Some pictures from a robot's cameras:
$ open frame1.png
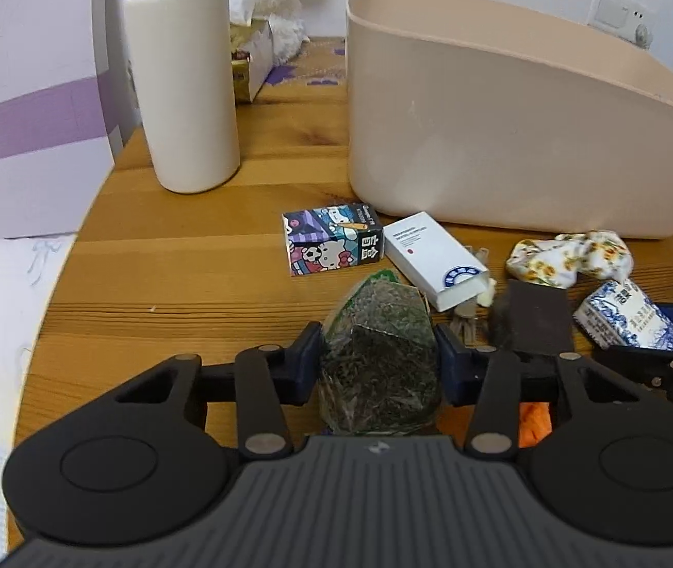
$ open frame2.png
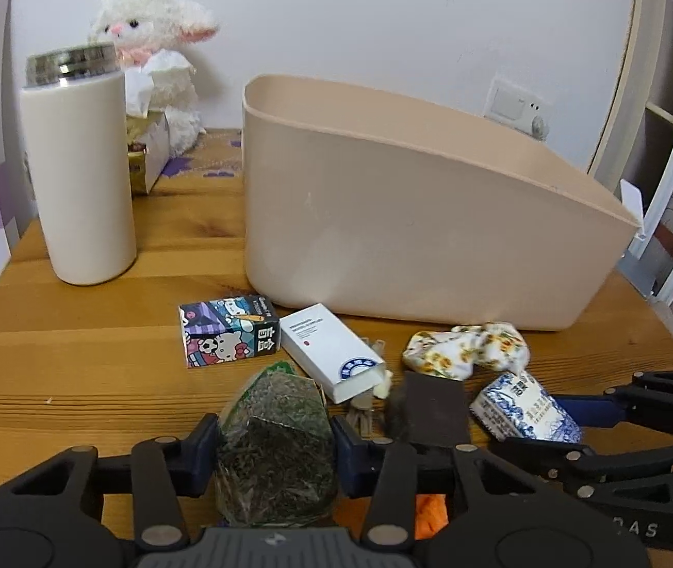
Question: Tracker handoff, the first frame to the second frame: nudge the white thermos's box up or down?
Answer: down

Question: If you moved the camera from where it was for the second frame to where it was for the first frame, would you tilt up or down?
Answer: down

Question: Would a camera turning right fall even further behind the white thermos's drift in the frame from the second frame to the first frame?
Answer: no

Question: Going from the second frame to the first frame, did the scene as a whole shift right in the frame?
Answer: yes

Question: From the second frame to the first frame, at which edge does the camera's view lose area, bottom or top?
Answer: top

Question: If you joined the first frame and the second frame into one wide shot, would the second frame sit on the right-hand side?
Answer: yes

